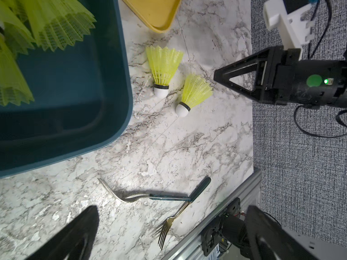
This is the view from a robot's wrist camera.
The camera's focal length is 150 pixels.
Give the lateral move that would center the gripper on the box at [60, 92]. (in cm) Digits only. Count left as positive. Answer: +13.3
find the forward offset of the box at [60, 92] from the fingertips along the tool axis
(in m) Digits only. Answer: 0.122
